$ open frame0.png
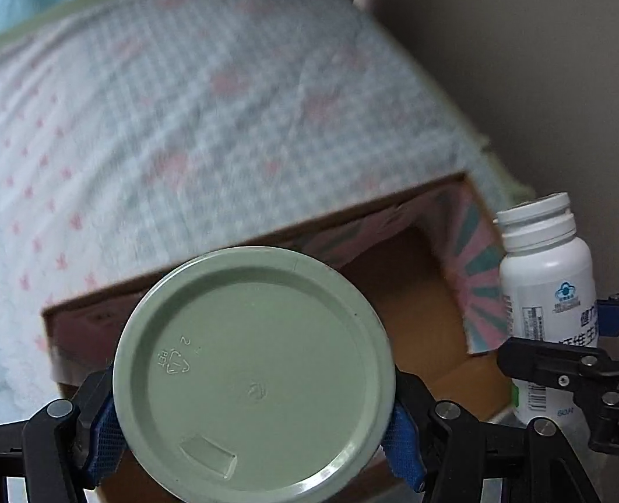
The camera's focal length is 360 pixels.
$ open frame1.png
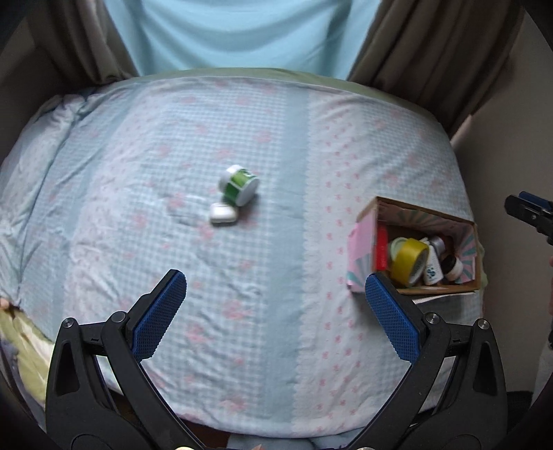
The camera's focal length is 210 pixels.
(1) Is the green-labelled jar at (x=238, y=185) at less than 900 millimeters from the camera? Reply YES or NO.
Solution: YES
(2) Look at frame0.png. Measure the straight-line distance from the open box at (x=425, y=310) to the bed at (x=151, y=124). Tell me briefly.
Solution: About 327 millimeters, straight-line.
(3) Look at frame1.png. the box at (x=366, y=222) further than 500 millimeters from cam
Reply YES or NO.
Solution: NO
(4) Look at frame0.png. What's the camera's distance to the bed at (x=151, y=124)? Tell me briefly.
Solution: Around 331 millimeters.
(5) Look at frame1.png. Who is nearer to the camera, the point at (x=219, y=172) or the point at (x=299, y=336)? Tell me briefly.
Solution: The point at (x=299, y=336) is closest.
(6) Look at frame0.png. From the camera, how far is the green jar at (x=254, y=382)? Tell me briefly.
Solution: The camera is 80 millimeters from the green jar at (x=254, y=382).
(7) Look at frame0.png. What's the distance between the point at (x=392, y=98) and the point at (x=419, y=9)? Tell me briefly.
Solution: Close to 345 millimeters.
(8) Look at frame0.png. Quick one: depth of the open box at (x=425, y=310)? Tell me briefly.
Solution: That's 313 millimeters.
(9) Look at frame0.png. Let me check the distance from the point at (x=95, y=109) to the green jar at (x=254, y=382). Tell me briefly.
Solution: 383 millimeters
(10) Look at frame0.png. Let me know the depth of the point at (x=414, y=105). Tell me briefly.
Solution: I'd estimate 394 millimeters.
